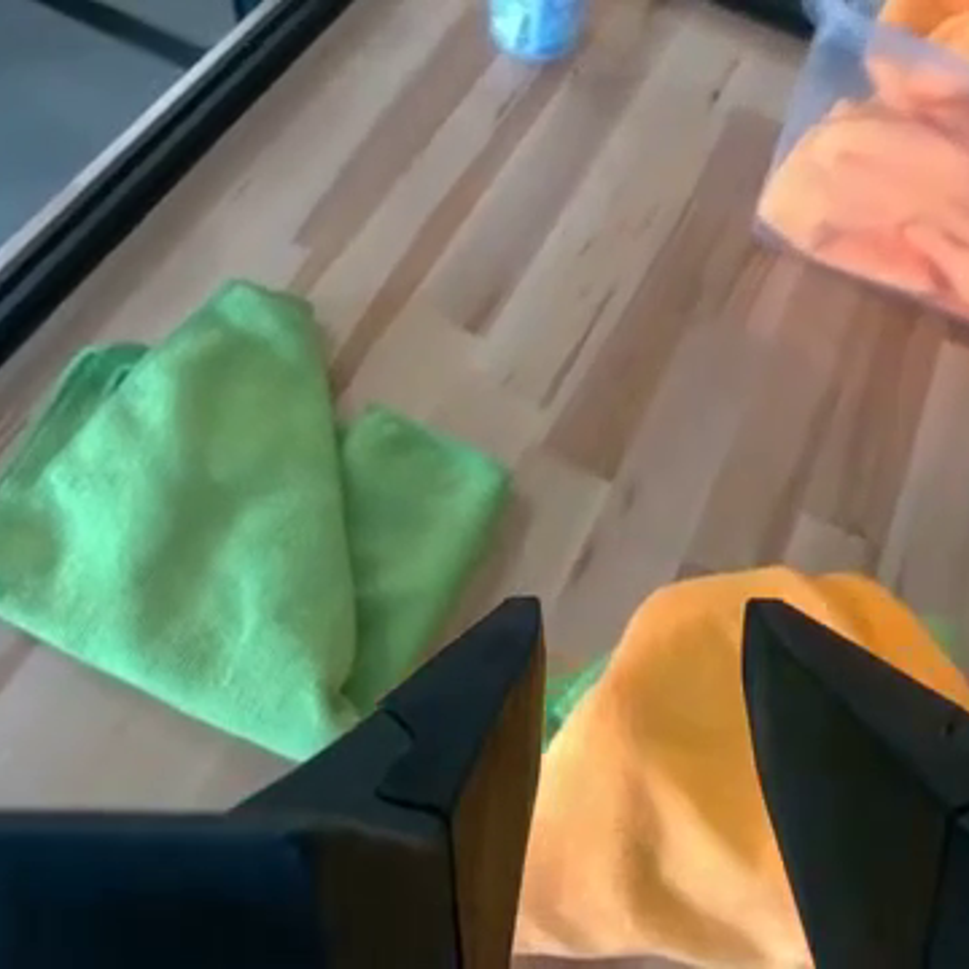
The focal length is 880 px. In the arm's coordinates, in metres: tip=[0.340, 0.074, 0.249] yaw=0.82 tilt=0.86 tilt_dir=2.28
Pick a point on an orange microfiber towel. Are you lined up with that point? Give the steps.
Orange microfiber towel: at (655, 865)
Where the gripper would land if it went straight down: (520, 867)
Gap right in the picture ≈ 0.043 m
Gap up in the picture ≈ -0.004 m
Picture right, in the arm's axes = (cos(yaw), sin(yaw)) = (cos(0.82), sin(0.82)) = (0.682, 0.731)
Picture up, in the arm's axes = (-sin(yaw), cos(yaw)) = (-0.731, 0.682)
Move = gap right × picture right + gap up × picture up = 0.043 × (0.682, 0.731) + (-0.004) × (-0.731, 0.682) = (0.032, 0.029) m
Goal = tip + move = (0.340, 0.074) + (0.032, 0.029) = (0.372, 0.103) m
Length of the move = √(0.032² + 0.029²) = 0.043 m
Lined up (within 0.02 m)? 0.043 ≥ 0.02, so no
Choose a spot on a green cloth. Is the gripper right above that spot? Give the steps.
Green cloth: at (219, 542)
Where the gripper would land if it went straight down: (520, 867)
Gap right in the picture ≈ -0.126 m
Gap up in the picture ≈ 0.114 m
Picture right, in the arm's axes = (cos(yaw), sin(yaw)) = (cos(0.82), sin(0.82)) = (0.682, 0.731)
Picture up, in the arm's axes = (-sin(yaw), cos(yaw)) = (-0.731, 0.682)
Move = gap right × picture right + gap up × picture up = -0.126 × (0.682, 0.731) + 0.114 × (-0.731, 0.682) = (-0.169, -0.014) m
Goal = tip + move = (0.340, 0.074) + (-0.169, -0.014) = (0.171, 0.060) m
Length of the move = √((-0.169)² + (-0.014)²) = 0.170 m
Lined up (within 0.02 m)? 0.170 ≥ 0.02, so no
